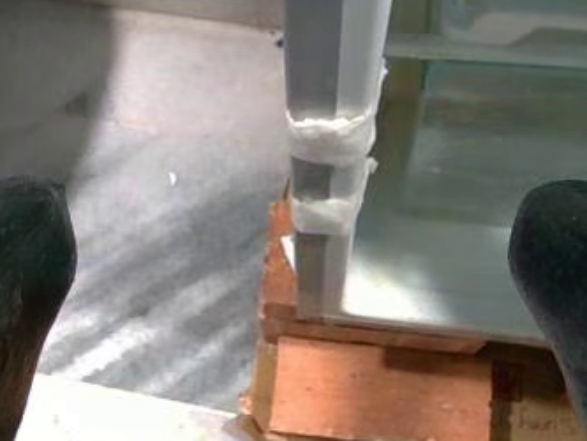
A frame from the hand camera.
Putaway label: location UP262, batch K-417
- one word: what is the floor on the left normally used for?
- Walking
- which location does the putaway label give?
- UP262
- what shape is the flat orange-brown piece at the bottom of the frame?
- roughly rectangular
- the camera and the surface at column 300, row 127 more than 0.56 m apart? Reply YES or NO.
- NO
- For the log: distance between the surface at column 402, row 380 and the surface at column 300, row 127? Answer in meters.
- 0.460 m
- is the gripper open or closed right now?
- The gripper is open.
